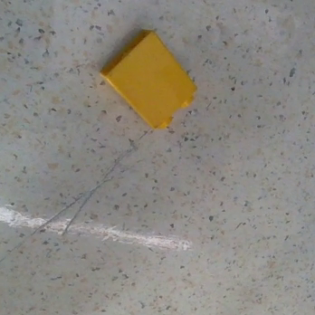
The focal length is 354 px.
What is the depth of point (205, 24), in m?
0.186
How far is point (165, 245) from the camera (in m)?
0.232
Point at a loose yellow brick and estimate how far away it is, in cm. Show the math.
Position in the image: (149, 79)
Edge pixels: (128, 103), (174, 58)
Size in pixels = sqrt((174 - 128)^2 + (103 - 58)^2) = 64 px
Physical size ≈ 3.1 cm
Depth = focal length * physical size / size in pixels = 354 * 3.1 / 64 = 17.1 cm
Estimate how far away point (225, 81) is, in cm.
20.2
